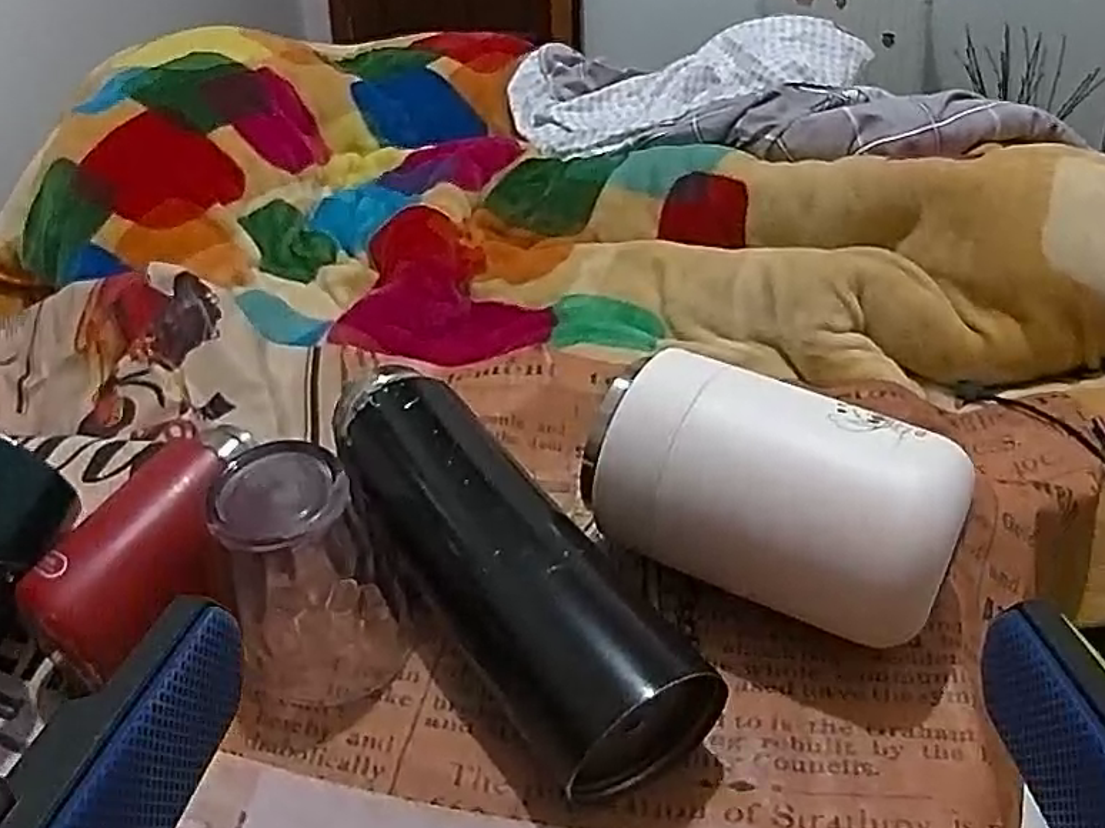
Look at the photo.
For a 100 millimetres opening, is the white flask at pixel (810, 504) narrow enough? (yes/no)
yes
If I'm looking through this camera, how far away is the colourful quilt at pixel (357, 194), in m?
approximately 0.902 metres
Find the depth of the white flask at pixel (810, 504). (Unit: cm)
approximately 29.5 centimetres
